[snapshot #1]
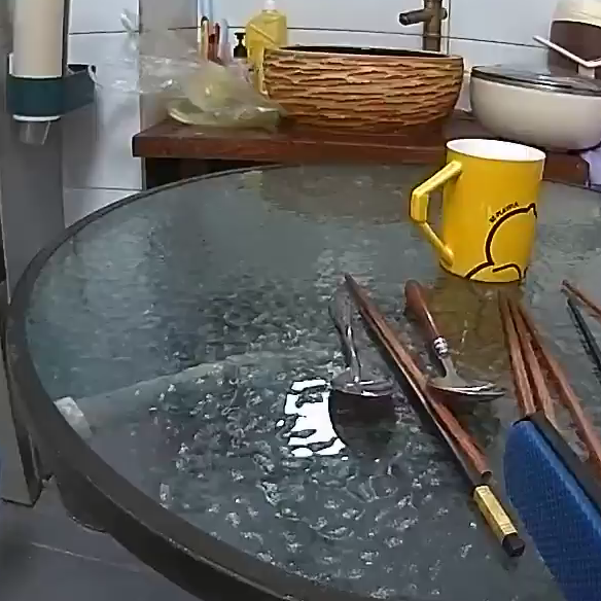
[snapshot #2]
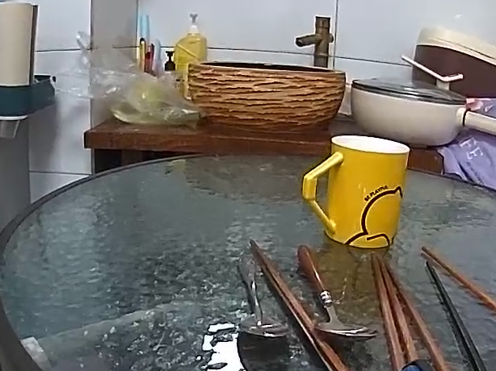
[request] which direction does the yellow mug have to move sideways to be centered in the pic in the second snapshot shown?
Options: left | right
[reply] left
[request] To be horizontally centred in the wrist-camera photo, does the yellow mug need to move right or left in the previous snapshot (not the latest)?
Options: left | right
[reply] left
